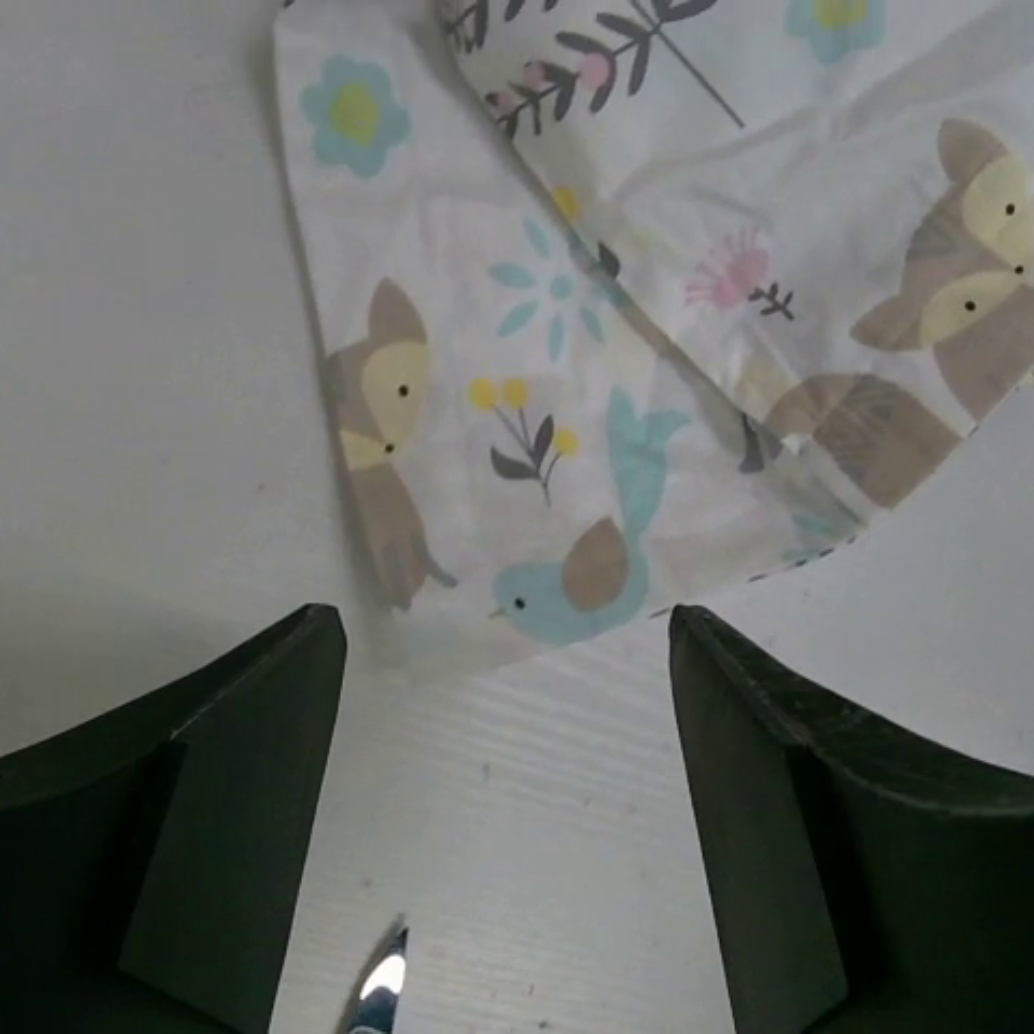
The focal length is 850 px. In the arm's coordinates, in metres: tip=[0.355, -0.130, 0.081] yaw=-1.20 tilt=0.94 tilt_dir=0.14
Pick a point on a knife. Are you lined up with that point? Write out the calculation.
Knife: at (382, 989)
Where the gripper would land, going straight down: (443, 601)
Gap right in the picture ≈ -0.013 m
Gap up in the picture ≈ -0.099 m
Picture right, in the arm's axes = (cos(yaw), sin(yaw)) = (cos(-1.20), sin(-1.20)) = (0.362, -0.932)
Picture up, in the arm's axes = (-sin(yaw), cos(yaw)) = (0.932, 0.362)
Move = gap right · picture right + gap up · picture up = -0.013 · (0.362, -0.932) + (-0.099) · (0.932, 0.362) = (-0.097, -0.024) m
Target = tip + move = (0.355, -0.130) + (-0.097, -0.024) = (0.258, -0.154) m
Length of the move = √((-0.097)² + (-0.024)²) = 0.100 m
Lined up (within 0.02 m)? 0.100 ≥ 0.02, so no
